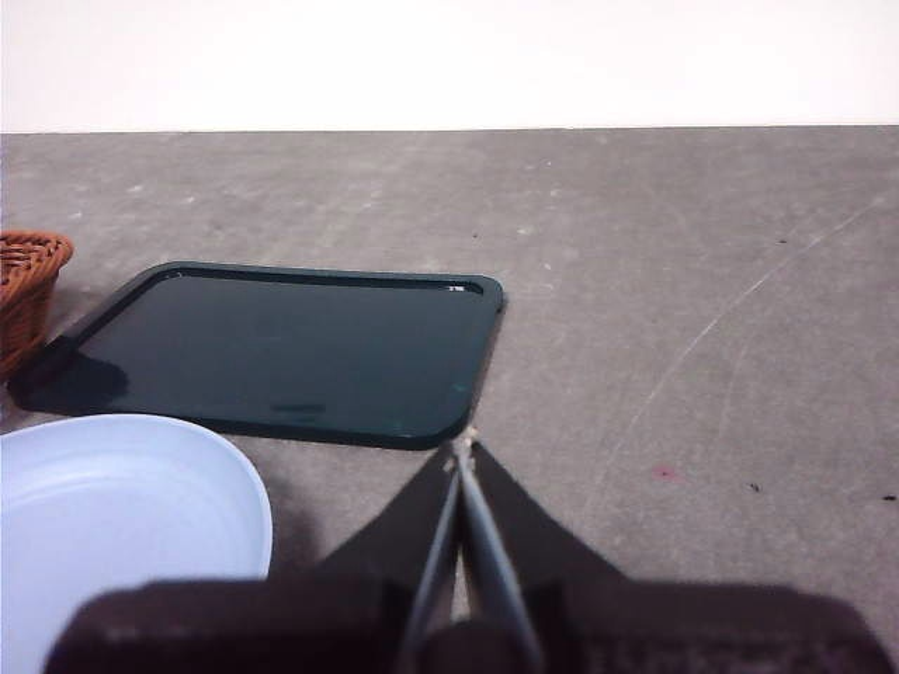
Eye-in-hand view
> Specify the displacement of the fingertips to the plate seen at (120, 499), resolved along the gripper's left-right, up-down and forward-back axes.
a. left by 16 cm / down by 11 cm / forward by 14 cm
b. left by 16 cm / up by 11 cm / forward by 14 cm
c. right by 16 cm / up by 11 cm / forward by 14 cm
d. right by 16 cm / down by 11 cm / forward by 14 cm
a
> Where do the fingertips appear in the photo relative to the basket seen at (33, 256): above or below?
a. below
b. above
a
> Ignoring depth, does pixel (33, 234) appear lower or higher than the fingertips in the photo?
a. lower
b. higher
b
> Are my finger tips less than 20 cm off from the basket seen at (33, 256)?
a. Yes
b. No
b
